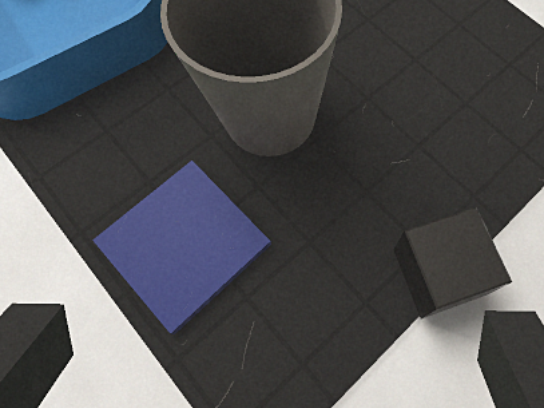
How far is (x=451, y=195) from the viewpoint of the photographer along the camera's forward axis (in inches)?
12.54

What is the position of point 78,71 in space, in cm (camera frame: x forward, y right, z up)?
(34.7, -13.0, 9.1)

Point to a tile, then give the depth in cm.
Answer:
(182, 245), 31.5 cm

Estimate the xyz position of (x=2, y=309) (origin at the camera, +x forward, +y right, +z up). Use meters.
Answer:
(0.322, -0.158, -0.061)

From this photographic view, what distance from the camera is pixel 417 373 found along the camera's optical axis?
0.29m

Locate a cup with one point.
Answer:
(255, 34)

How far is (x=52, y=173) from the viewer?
348 millimetres

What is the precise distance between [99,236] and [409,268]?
189 millimetres

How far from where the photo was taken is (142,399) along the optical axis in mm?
298

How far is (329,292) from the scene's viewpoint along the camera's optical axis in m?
0.30

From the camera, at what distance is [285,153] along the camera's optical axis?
338 mm

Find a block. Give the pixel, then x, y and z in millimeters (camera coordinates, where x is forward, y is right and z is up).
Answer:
[449,262], at (260, 96, -32)

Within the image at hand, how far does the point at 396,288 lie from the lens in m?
0.30

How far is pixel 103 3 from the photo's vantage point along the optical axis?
15.36 inches
